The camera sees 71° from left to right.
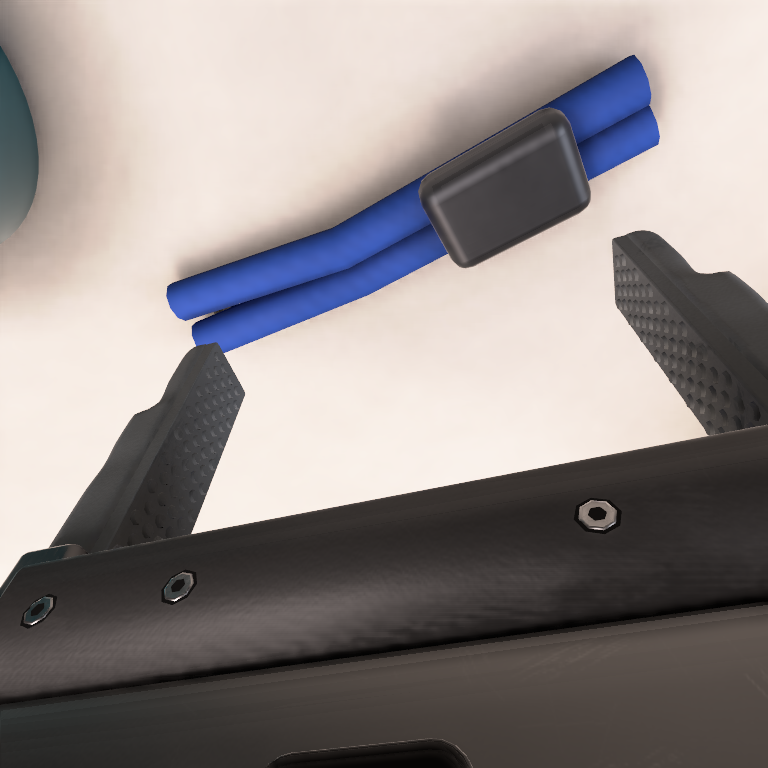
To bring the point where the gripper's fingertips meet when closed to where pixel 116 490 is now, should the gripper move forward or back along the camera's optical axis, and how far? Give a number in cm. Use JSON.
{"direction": "back", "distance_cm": 4.3}

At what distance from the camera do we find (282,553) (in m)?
0.066

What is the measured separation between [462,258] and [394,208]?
29 mm

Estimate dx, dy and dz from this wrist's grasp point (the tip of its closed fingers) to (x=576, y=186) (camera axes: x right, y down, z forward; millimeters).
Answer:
(53, -45, 16)

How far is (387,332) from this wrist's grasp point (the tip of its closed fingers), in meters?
0.081

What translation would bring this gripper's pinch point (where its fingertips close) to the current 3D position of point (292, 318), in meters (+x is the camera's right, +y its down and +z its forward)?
(-0.043, -0.008, 0.057)

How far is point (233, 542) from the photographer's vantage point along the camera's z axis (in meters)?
0.070

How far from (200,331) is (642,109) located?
173 millimetres

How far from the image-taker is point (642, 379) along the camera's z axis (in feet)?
0.796

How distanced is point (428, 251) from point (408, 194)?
0.071 ft

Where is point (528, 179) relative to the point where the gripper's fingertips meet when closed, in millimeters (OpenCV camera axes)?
(37, -46, 14)

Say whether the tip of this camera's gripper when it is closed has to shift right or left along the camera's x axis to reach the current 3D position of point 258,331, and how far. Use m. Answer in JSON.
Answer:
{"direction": "left", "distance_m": 0.057}

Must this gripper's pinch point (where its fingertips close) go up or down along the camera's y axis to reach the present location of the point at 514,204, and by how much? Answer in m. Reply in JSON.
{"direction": "up", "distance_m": 0.040}

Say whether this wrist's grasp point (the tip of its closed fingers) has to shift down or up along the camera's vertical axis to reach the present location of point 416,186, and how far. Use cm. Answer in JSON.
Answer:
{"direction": "up", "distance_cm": 5.0}

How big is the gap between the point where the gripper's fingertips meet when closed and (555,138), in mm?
70

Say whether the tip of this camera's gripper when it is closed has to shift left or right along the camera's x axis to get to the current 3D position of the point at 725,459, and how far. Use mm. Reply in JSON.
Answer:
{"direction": "right", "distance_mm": 30}

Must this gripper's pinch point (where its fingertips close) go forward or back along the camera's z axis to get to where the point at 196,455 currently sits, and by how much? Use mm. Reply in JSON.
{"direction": "back", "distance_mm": 21}

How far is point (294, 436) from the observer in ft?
0.878

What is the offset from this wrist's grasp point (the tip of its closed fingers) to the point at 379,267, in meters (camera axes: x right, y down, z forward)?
(-0.009, -0.026, 0.047)

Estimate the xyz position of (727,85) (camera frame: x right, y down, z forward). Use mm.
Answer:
(112, -98, 175)
